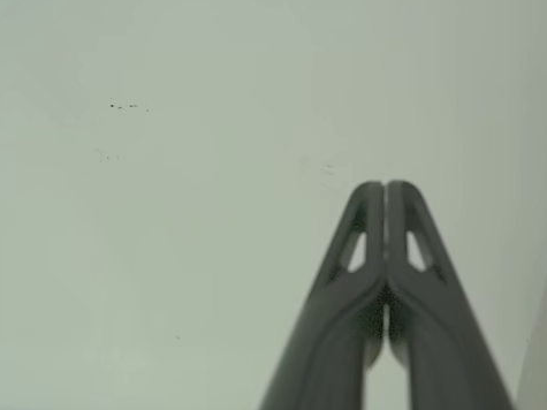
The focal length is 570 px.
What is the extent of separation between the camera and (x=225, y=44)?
0.656 metres

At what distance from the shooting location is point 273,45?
2.111 feet

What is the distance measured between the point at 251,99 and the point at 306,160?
110 millimetres

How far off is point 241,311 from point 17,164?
39.7 cm

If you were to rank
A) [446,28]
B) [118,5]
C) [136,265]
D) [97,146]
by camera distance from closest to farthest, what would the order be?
[446,28] < [118,5] < [97,146] < [136,265]

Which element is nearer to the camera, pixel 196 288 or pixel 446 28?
pixel 446 28

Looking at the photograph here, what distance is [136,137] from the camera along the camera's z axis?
0.770m

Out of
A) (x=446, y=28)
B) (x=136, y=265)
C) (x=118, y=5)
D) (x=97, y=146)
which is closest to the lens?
(x=446, y=28)

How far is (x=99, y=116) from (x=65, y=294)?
0.372m

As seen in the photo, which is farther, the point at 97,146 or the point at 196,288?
the point at 196,288

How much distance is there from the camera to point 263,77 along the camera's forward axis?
676mm

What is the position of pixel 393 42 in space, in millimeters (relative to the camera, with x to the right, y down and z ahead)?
(133, -183, 610)

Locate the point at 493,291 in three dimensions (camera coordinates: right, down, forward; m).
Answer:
(0.346, 0.139, 0.857)

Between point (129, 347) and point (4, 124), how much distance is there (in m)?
0.448

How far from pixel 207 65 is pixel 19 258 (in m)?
0.484

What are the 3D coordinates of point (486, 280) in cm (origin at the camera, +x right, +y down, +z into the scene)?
(32.7, 11.8, 83.8)

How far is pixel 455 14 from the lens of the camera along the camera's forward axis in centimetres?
57.3

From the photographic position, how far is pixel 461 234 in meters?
0.781

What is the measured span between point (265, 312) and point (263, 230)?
0.185 meters

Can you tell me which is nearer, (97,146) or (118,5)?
(118,5)

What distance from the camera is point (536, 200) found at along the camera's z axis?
2.370ft

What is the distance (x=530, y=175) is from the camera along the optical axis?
697mm

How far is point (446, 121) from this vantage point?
2.184 ft
